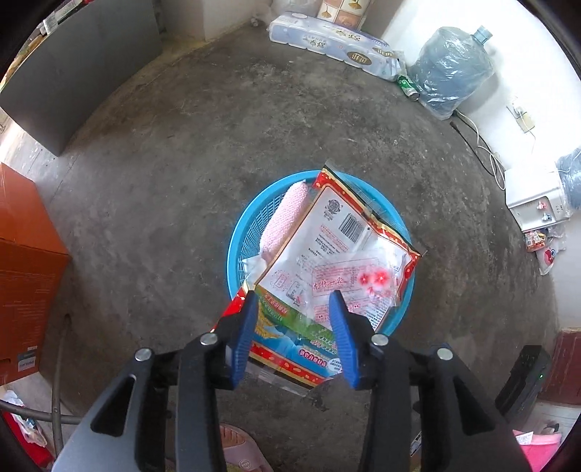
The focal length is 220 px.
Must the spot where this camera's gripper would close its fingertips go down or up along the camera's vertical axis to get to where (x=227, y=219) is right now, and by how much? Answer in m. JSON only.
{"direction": "up", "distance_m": 0.086}

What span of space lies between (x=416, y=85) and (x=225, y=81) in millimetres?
693

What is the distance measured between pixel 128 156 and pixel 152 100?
19.9cm

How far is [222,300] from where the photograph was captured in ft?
1.408

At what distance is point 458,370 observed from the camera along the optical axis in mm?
55

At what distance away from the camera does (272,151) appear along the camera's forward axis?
0.494m

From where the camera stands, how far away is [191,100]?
478 mm

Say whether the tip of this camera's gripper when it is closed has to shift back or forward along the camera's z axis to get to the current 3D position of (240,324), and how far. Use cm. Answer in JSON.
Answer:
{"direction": "back", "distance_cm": 3.7}

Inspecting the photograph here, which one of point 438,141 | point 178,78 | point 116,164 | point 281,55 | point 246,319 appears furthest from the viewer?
point 438,141

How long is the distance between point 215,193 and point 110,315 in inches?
15.14

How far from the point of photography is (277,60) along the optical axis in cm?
55.0

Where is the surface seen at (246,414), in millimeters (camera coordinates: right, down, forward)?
(-102, 396, 399)

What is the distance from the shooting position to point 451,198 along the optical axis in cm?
58.8

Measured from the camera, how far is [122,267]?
0.396 m

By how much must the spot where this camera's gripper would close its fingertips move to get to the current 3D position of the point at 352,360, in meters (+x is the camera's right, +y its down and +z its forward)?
(0.023, 0.009, -0.057)

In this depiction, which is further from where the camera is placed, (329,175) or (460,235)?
(460,235)

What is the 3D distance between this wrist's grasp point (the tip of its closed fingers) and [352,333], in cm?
5.1

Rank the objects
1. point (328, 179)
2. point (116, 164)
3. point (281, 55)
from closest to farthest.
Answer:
point (328, 179) → point (116, 164) → point (281, 55)

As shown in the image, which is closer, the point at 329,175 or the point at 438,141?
the point at 329,175

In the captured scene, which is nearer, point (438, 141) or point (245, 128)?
point (245, 128)

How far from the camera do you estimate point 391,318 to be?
0.883ft

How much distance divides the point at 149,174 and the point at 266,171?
0.287 metres

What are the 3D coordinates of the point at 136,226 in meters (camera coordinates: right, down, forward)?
(-0.347, -0.040, 0.415)

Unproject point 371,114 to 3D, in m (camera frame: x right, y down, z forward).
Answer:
(0.248, -0.401, 0.572)

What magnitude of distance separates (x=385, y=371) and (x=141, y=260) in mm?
499

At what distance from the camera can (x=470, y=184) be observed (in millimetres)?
626

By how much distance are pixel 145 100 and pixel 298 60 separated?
0.509m
